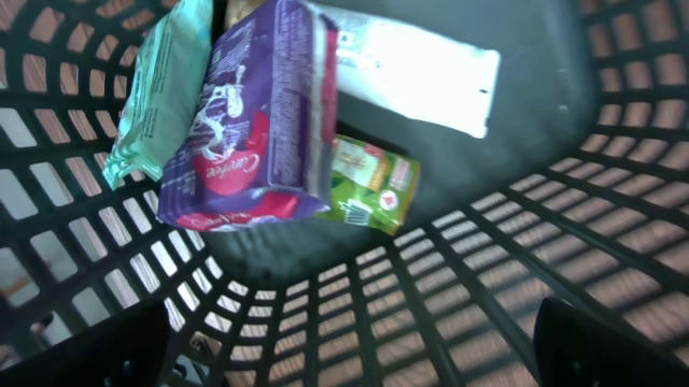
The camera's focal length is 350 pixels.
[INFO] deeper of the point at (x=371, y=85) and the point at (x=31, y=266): the point at (x=371, y=85)
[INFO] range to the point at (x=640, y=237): 18.6 centimetres
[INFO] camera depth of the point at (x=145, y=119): 19.2 centimetres
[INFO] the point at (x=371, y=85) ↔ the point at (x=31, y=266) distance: 23.3 centimetres
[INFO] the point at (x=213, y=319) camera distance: 26.3 centimetres
